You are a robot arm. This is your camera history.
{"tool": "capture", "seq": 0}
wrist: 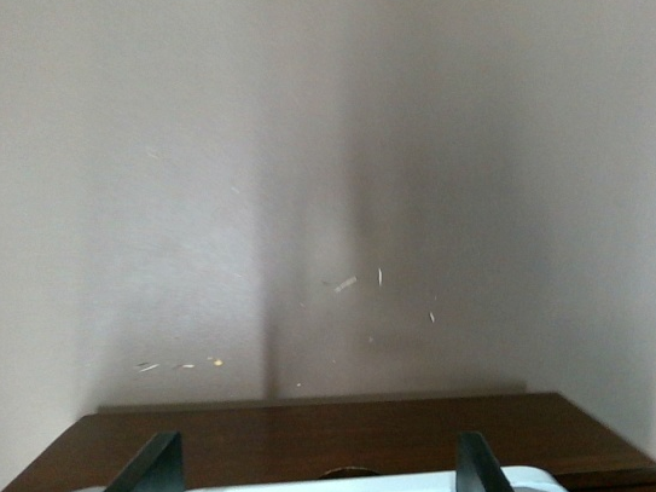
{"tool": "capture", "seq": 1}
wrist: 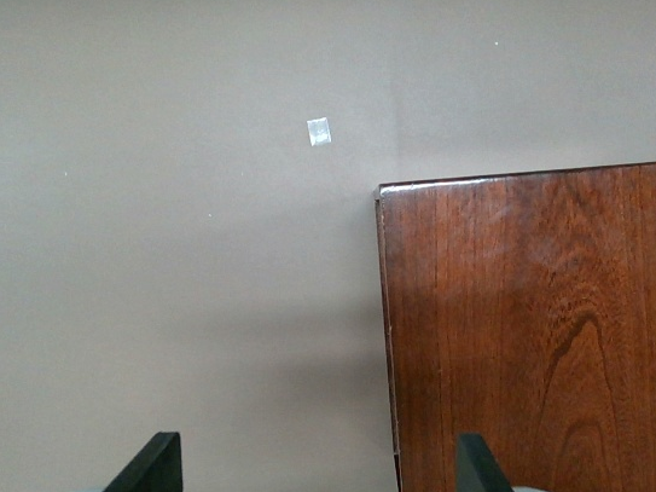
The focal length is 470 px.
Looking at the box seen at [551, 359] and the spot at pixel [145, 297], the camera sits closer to the box seen at [551, 359].
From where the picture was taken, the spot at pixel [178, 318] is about 0.594 meters away.
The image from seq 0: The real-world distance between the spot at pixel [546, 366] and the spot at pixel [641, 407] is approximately 0.088 meters.
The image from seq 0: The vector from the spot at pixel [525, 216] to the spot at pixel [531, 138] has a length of 0.054 meters.
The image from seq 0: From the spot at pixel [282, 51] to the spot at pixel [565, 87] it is 0.196 meters.
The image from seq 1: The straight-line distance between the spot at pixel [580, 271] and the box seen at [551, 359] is 0.073 meters.
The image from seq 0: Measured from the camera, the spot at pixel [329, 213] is 0.314 meters away.
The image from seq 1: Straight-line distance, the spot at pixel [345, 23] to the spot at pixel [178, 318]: 0.408 meters.
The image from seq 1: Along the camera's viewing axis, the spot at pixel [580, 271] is 0.353 meters out.
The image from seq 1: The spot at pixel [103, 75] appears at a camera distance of 0.573 meters.
